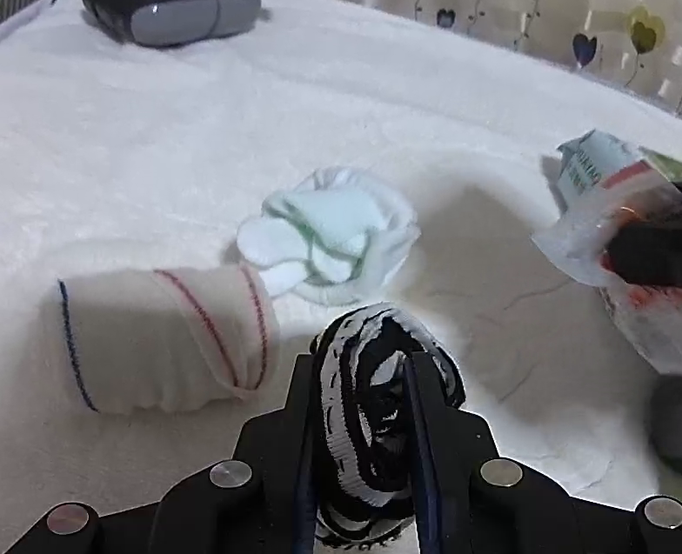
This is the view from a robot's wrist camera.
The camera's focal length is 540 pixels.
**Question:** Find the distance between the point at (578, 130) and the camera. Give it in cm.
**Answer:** 43.0

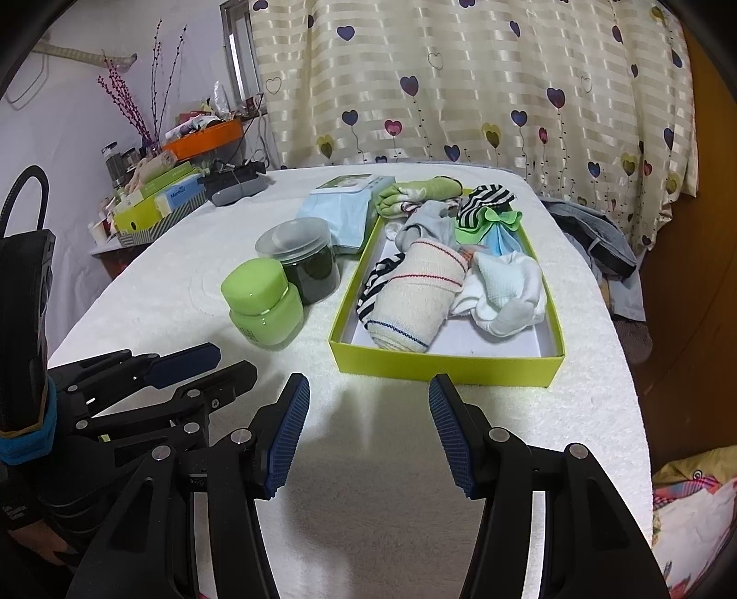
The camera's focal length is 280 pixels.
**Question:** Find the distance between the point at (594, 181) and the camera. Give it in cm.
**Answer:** 57.1

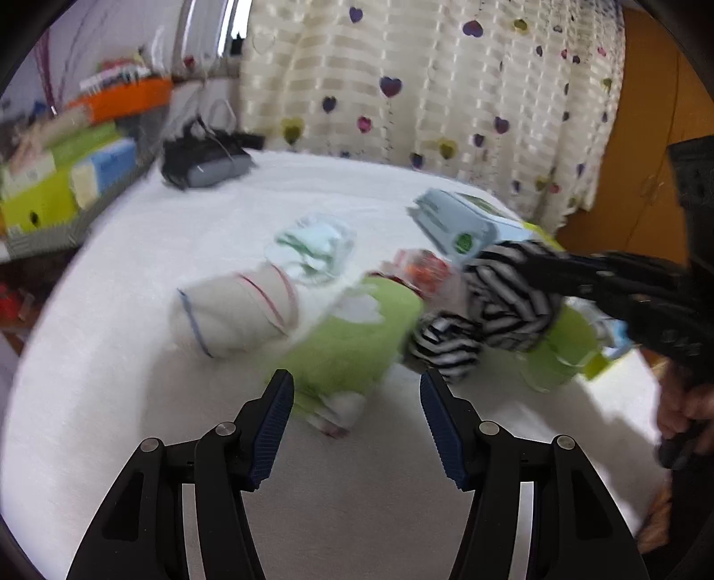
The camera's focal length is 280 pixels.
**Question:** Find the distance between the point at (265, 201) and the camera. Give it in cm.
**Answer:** 32.1

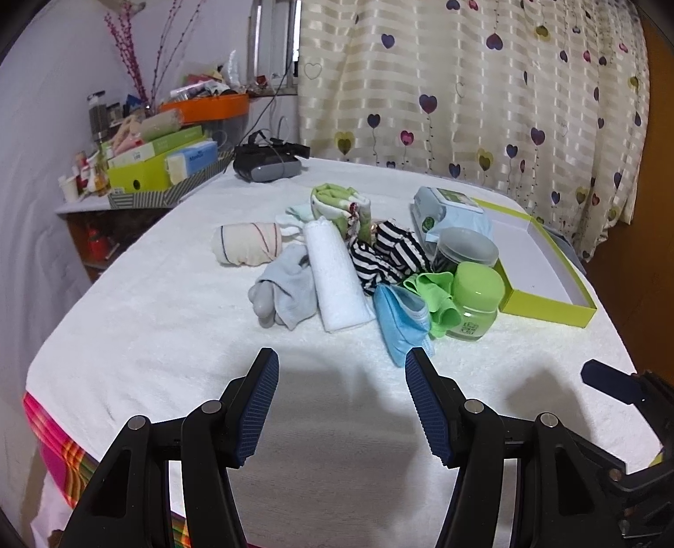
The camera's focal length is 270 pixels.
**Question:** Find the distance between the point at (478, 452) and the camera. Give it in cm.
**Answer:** 5.3

